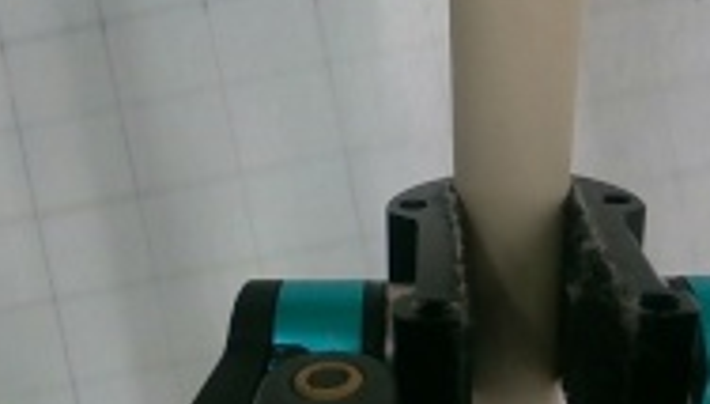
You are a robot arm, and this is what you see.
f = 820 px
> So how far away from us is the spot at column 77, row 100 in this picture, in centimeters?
About 19.1 cm
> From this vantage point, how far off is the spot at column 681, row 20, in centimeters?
About 17.6 cm
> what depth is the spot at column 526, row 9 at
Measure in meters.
About 0.077 m
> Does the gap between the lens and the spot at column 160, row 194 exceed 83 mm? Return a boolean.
True
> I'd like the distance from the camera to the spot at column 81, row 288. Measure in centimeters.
About 19.2 cm
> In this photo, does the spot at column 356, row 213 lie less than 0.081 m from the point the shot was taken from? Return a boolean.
False
